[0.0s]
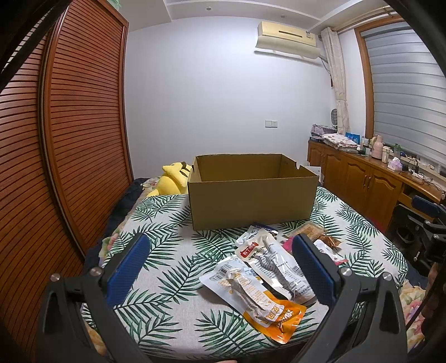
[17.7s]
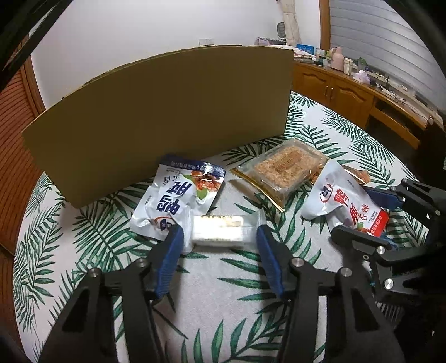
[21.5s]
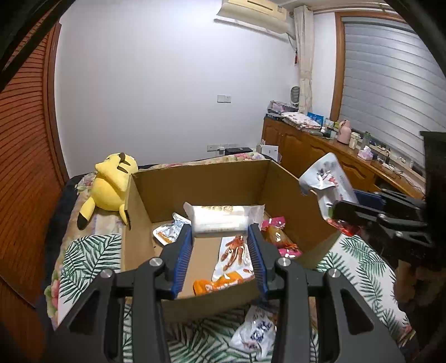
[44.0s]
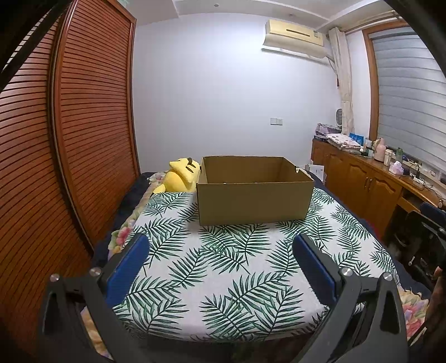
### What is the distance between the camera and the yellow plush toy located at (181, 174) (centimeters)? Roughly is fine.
108 cm.

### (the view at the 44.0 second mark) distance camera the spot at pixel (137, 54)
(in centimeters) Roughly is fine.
157 cm.

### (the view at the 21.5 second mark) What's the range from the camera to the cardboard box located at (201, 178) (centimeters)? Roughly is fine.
34 cm.

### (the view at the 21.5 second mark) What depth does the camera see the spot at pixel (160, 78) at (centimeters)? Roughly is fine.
143 cm.

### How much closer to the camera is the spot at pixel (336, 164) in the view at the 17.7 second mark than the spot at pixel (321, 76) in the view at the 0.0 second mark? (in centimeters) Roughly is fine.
166 cm.

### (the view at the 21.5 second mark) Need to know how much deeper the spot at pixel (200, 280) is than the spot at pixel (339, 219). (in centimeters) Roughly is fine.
11 cm.

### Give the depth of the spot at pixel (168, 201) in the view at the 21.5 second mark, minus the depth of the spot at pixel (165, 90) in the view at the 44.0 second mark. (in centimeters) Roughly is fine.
-151 cm.

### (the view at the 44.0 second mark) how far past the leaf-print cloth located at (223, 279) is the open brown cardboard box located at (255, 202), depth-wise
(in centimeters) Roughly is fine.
13 cm.

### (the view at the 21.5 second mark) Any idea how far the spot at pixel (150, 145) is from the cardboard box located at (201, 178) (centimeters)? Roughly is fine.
168 cm.

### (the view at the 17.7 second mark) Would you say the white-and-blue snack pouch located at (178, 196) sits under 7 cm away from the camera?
Nope.

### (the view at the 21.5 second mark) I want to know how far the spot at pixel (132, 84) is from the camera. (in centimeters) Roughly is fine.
135 cm.

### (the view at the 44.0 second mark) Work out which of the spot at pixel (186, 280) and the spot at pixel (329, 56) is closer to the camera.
The spot at pixel (186, 280).

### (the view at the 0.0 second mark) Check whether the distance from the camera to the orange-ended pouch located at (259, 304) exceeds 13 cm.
Yep.

